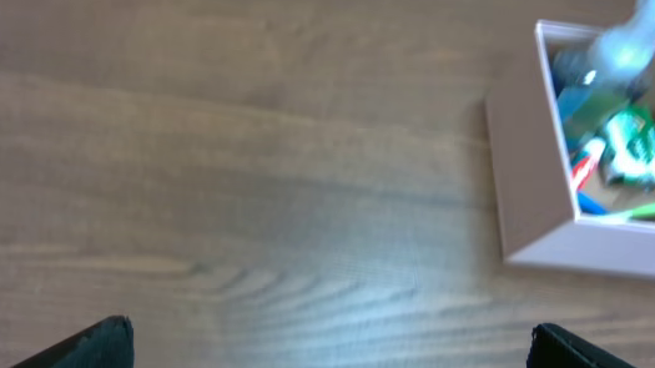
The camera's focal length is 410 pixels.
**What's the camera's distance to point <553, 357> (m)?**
0.085m

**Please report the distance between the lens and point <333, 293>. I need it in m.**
0.329m

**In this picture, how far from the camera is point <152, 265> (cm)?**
32.7cm

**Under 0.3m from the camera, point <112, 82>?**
no

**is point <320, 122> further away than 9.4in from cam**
yes

